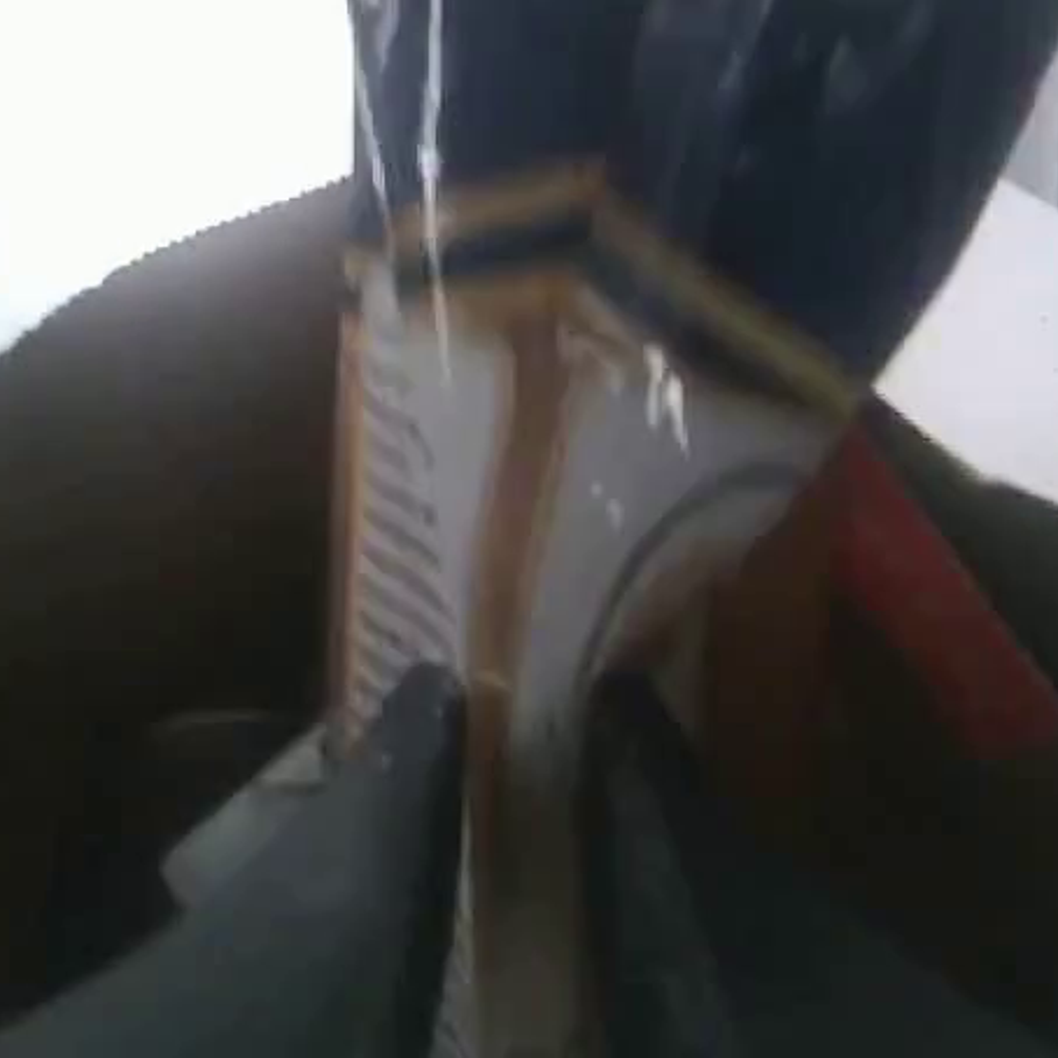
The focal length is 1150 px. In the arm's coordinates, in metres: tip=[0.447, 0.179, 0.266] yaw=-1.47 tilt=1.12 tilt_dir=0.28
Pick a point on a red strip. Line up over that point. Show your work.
Red strip: pixel (940, 604)
Going straight down, the gripper lands at: (523, 754)
Error right in the image ≈ 0.046 m
Error up in the image ≈ 0.017 m
Image right, in the arm's axes = (cos(yaw), sin(yaw)) = (cos(-1.47), sin(-1.47)) = (0.101, -0.995)
Image up, in the arm's axes = (-sin(yaw), cos(yaw)) = (0.995, 0.101)
Move = error right · image right + error up · image up = 0.046 · (0.101, -0.995) + 0.017 · (0.995, 0.101) = (0.022, -0.044) m
New position = tip + move = (0.447, 0.179) + (0.022, -0.044) = (0.469, 0.135) m
Length of the move = √(0.022² + (-0.044)²) = 0.049 m
Lined up already (within 0.02 m)? 0.049 ≥ 0.02, so no
